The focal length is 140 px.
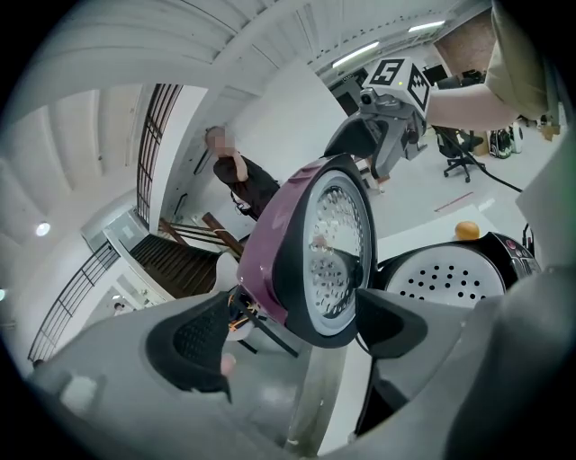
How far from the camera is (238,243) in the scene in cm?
266.9

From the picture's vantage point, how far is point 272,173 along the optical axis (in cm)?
279.9

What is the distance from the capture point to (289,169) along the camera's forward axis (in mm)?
2653

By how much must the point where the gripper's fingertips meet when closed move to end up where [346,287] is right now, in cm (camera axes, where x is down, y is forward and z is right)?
(4.0, 7.4, 7.6)

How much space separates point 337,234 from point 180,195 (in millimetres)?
4717

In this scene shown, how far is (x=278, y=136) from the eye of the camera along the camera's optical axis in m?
2.31

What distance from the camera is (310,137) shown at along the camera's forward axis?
2.20m

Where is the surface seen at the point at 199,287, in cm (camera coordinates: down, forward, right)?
(127.6, 236.7, -188.4)

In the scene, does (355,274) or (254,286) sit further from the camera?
(355,274)

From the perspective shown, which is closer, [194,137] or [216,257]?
[194,137]

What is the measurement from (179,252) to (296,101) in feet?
14.29

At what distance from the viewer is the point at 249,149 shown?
258.6 centimetres

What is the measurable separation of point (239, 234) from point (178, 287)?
2287 mm

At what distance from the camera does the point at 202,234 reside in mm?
2739

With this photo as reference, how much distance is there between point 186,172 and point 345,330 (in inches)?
156.75

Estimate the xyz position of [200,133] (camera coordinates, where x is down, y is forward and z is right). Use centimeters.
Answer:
(-175.1, 197.9, -169.2)

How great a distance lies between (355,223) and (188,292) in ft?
10.56

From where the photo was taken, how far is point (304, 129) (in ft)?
7.04

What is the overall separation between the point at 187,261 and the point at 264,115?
365.8cm

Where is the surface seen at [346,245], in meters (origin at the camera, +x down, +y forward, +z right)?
(0.029, 0.191, 0.083)

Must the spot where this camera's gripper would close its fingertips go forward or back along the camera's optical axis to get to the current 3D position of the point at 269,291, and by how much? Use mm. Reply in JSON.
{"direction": "back", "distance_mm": 31}

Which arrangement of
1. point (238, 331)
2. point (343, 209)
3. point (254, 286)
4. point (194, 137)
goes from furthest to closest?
point (194, 137), point (238, 331), point (343, 209), point (254, 286)

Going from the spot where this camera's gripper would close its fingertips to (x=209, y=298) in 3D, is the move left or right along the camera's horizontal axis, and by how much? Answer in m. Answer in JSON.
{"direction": "left", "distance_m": 0.054}

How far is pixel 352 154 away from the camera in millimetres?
221

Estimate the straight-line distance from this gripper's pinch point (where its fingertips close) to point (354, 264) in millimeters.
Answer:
140

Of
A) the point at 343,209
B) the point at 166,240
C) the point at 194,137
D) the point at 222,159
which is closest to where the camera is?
the point at 343,209

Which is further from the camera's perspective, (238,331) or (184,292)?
(184,292)
